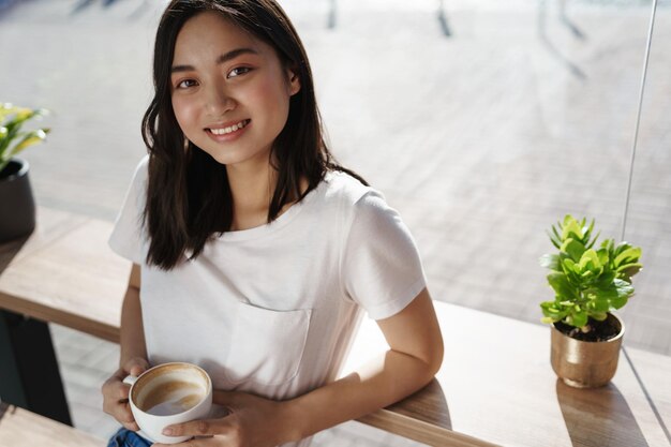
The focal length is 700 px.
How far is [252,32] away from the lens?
1180 mm

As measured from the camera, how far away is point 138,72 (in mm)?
6340

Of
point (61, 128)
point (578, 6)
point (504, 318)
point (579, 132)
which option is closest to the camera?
point (504, 318)

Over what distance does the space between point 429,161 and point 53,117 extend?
2945mm

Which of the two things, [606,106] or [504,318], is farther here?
[606,106]

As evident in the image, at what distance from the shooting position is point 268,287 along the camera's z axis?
1.30 meters

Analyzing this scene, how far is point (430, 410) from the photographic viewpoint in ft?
4.36

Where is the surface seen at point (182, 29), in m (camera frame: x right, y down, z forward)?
(-0.26, -0.33, 1.18)

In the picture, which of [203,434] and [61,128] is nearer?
[203,434]

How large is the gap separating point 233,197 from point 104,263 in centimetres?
64

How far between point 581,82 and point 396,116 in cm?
144

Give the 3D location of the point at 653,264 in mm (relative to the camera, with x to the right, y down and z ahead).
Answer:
(1386, 178, 3062)

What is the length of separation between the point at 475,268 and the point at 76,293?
6.35 feet

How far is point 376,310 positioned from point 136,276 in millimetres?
624

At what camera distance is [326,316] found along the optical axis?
1.28 metres

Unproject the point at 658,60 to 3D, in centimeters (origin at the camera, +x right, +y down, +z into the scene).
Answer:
(245, -124, 533)

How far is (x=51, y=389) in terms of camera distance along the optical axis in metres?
2.16

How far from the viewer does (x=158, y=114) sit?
132cm

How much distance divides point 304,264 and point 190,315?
0.26 meters

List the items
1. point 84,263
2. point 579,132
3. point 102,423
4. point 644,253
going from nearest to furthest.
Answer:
point 84,263, point 102,423, point 644,253, point 579,132

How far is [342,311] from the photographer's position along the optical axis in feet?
4.29

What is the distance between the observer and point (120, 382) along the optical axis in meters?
1.30

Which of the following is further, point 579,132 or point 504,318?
point 579,132
